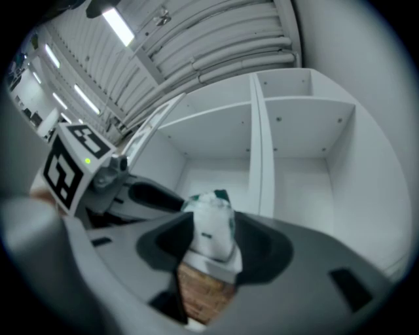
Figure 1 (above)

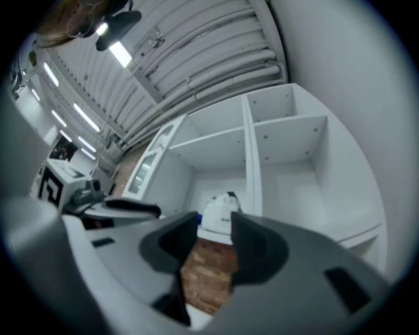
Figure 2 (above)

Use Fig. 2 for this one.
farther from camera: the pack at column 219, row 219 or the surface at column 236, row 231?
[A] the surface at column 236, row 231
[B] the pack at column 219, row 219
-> [B] the pack at column 219, row 219
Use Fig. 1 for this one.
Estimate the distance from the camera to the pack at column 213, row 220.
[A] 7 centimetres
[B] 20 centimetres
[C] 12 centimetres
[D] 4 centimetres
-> [C] 12 centimetres
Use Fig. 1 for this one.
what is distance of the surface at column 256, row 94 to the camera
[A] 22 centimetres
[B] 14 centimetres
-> [A] 22 centimetres
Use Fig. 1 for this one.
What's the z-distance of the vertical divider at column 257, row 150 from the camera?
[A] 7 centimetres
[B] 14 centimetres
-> [B] 14 centimetres
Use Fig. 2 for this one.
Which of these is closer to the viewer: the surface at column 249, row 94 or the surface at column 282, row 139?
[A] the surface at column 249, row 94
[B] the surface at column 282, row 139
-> [B] the surface at column 282, row 139
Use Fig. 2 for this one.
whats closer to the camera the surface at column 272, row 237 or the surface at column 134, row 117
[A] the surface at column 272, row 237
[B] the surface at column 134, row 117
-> [A] the surface at column 272, row 237
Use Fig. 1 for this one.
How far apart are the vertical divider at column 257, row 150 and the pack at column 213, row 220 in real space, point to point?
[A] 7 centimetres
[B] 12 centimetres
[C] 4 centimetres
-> [B] 12 centimetres
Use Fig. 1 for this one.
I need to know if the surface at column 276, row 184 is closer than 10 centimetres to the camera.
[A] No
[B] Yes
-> [A] No
